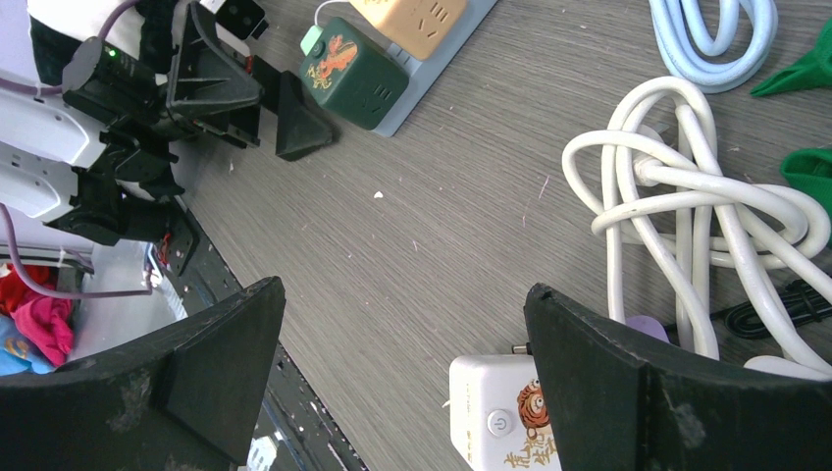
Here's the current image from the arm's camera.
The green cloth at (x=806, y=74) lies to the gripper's right.
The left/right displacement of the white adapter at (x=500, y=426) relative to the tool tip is 4.8 centimeters right.
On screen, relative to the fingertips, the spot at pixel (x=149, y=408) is lower.
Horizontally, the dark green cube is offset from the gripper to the left.
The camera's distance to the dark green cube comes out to 30.7 centimeters.
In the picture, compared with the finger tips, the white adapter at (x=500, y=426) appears lower.
